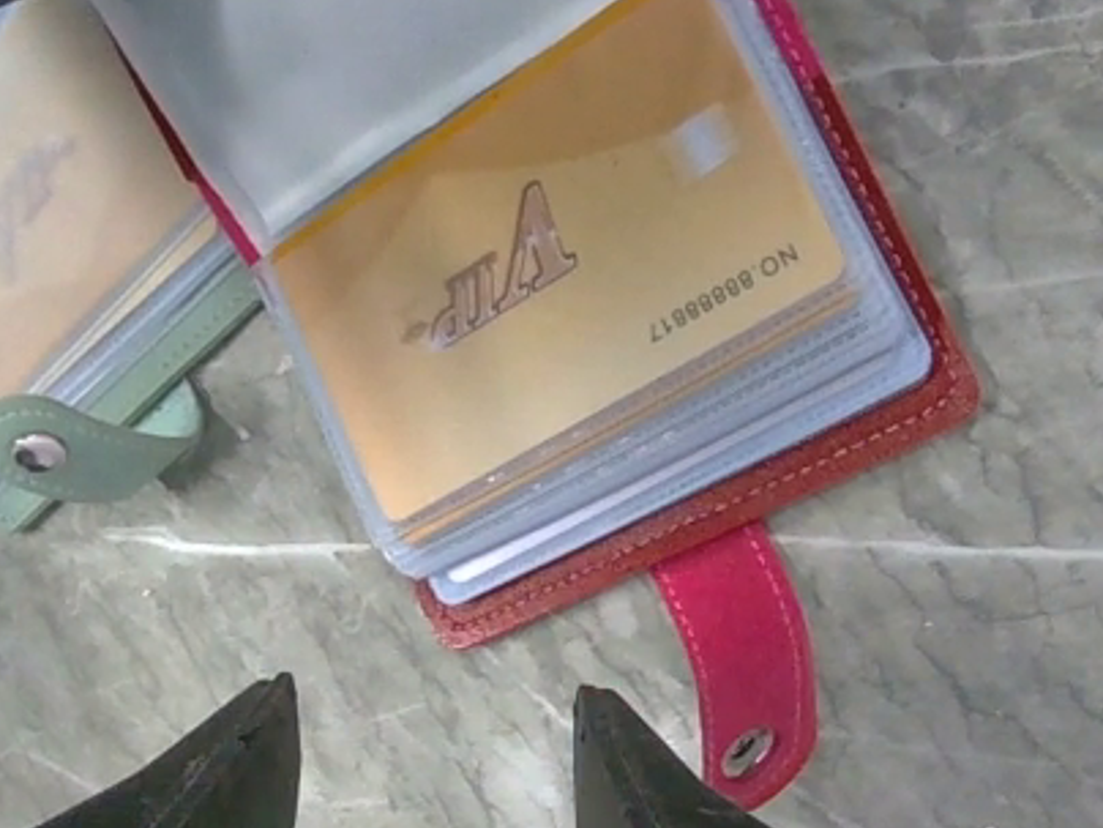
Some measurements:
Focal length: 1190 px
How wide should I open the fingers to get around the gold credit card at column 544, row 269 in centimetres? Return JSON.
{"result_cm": 5.7}
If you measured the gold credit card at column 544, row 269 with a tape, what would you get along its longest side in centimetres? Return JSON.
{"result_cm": 8.4}
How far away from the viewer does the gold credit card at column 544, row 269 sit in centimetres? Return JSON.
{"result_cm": 18.8}
